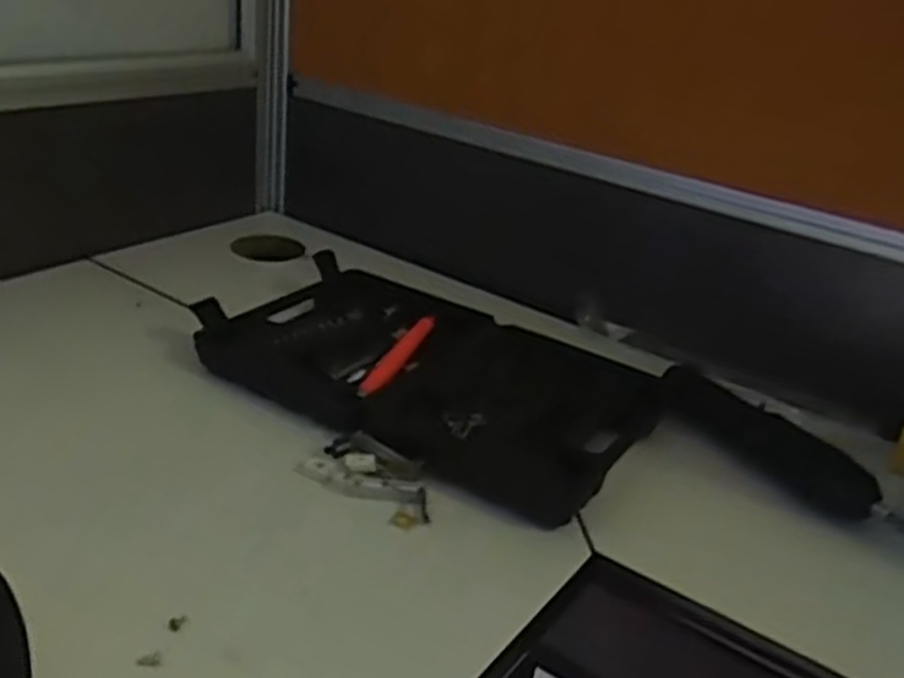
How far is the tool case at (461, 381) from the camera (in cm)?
69.8
